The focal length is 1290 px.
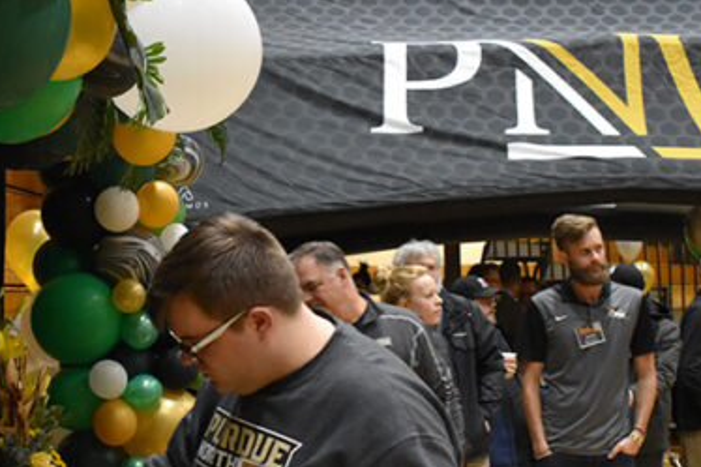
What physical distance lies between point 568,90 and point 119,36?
11.7 ft

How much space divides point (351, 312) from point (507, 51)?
231 centimetres

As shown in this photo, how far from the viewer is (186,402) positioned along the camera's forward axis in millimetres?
3852

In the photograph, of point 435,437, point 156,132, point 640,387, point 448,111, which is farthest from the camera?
point 448,111

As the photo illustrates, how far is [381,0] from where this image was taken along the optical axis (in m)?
6.06

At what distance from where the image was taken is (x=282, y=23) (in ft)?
19.3

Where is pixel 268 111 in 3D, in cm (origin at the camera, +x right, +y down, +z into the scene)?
(-34, -51, 540)

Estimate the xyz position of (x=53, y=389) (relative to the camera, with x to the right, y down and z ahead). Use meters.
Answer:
(-0.87, 0.45, 3.71)

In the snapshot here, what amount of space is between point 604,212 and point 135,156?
21.5 feet

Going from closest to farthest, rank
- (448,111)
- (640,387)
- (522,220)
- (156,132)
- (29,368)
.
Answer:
(156,132) → (29,368) → (640,387) → (448,111) → (522,220)

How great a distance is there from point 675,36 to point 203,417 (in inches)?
167

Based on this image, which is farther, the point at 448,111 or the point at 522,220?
the point at 522,220

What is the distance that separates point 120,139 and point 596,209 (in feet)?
21.3

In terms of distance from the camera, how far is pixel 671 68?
565cm

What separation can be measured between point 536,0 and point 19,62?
4.57 meters

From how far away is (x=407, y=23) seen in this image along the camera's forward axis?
5.90 metres

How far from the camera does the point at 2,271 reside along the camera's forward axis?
4.26 metres

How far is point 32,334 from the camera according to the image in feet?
12.5

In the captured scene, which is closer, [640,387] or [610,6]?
[640,387]

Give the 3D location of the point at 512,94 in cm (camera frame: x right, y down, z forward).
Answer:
(67, -57, 551)

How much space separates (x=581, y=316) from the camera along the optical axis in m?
4.59

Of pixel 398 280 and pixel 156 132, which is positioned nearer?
pixel 156 132

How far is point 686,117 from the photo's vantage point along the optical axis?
5566mm
